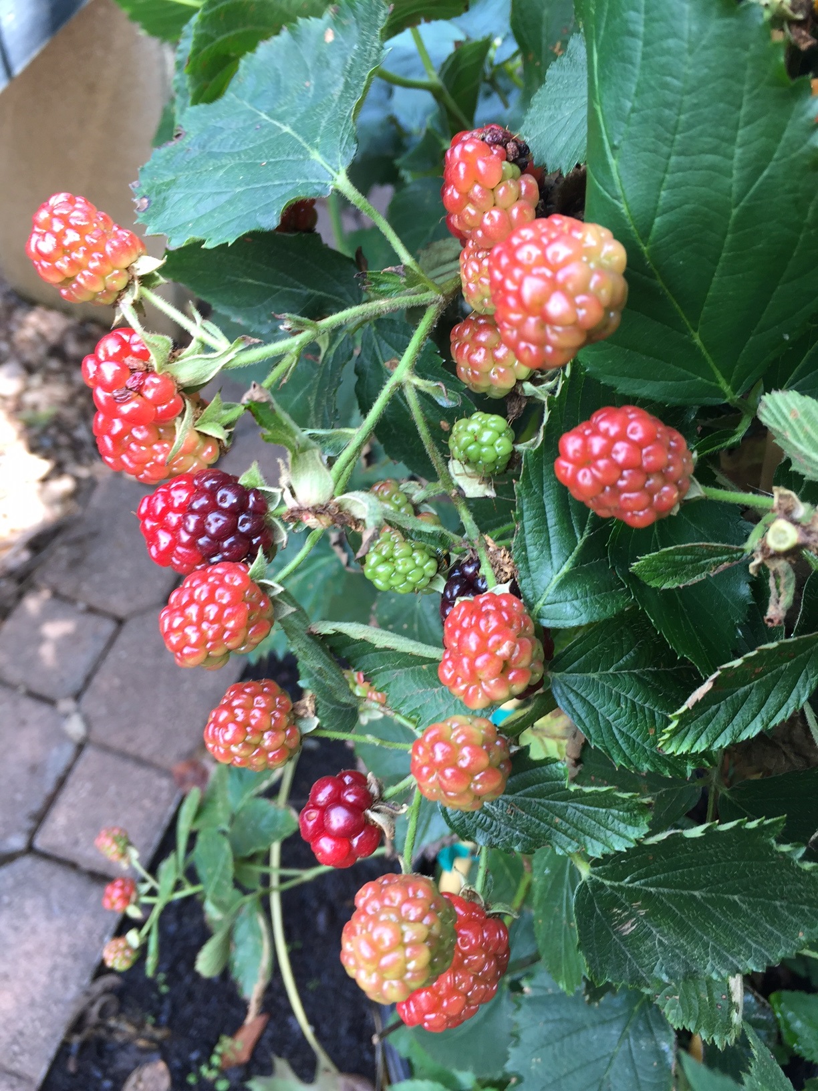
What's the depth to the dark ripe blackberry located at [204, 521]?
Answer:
~211 mm.
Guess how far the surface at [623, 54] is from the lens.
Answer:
~181 mm.
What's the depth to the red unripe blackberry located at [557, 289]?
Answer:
~170 mm.
